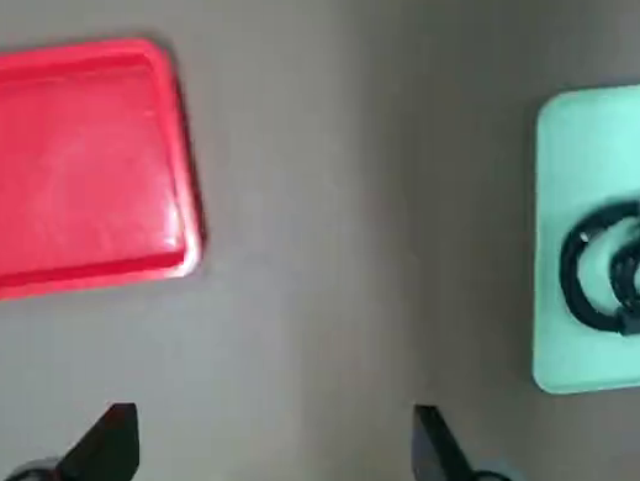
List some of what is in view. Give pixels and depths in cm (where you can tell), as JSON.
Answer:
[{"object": "red tray", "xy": [49, 165], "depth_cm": 54.6}, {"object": "cables", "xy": [629, 279]}]

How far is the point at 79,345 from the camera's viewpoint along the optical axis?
1.948 ft

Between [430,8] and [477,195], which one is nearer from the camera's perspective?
[430,8]

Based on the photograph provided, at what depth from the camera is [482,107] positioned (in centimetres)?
55.4

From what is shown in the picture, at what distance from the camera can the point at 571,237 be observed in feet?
1.905

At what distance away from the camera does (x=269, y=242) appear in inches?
22.69

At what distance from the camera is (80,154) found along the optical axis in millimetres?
545

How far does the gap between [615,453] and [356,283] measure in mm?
442

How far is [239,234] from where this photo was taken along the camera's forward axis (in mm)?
573

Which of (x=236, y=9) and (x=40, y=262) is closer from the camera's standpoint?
(x=236, y=9)

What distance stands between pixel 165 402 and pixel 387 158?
1.383 ft

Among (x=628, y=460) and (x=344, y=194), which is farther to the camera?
(x=628, y=460)

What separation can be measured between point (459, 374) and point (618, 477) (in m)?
0.288

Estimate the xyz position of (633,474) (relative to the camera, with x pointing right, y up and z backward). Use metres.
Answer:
(0.438, -0.328, -0.667)

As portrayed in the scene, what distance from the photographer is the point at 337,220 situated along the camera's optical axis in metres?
0.575

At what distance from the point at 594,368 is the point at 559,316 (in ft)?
0.304

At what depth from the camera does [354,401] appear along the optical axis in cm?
62.7

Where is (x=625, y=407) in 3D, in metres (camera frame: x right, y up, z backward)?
(0.412, -0.226, -0.645)
